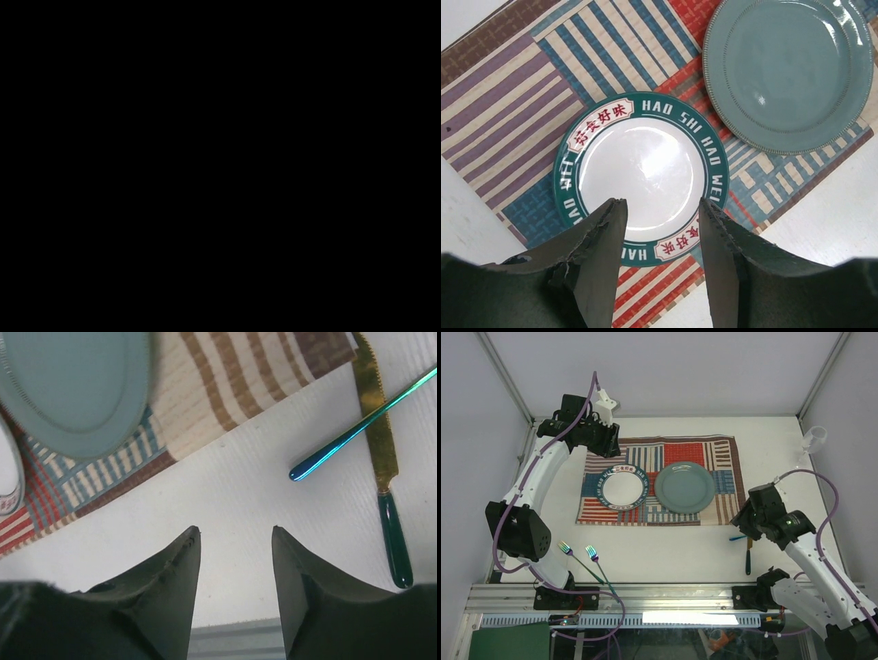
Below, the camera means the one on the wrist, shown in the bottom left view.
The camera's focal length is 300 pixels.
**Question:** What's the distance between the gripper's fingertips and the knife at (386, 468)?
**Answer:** 13.0 centimetres

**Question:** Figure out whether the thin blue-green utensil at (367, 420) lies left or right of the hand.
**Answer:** right

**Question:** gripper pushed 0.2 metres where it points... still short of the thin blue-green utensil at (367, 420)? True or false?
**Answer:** false

